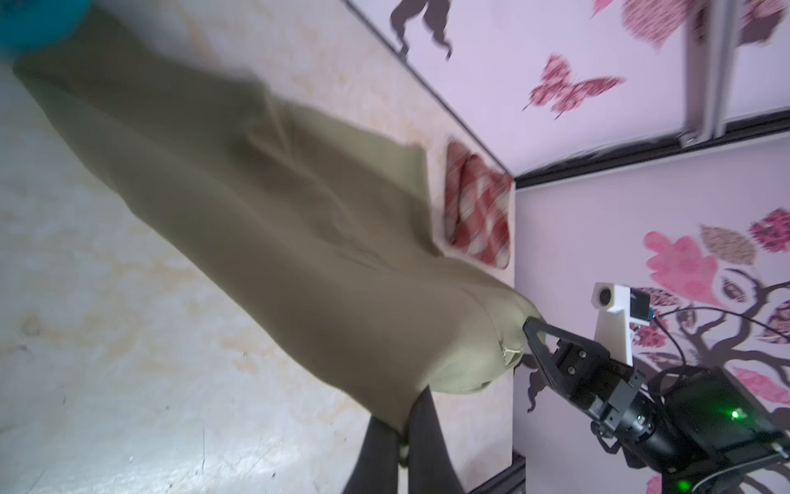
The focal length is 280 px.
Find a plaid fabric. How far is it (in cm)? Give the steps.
Pixel: (475, 186)
Opposite edges: (476, 258), (479, 156)
Size in the image = sqrt((479 - 476)^2 + (258 - 156)^2) = 102 px
True size: about 20.5 cm
Depth = focal length * true size / size in the image = 280 * 20.5 / 102 = 56.3 cm
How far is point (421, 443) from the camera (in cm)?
6.5
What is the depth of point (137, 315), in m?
0.225
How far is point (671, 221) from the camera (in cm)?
66.5
